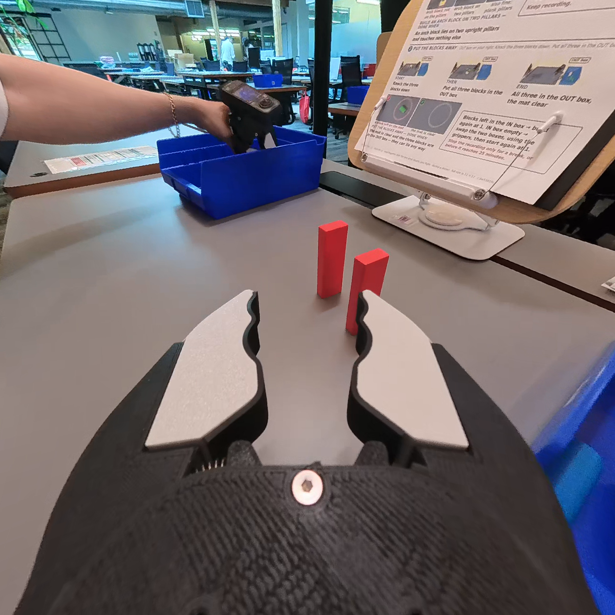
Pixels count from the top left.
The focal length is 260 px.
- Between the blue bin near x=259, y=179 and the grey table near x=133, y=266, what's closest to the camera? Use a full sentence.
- Looking at the blue bin near x=259, y=179 and the grey table near x=133, y=266, what sits nearer the lens is the grey table.
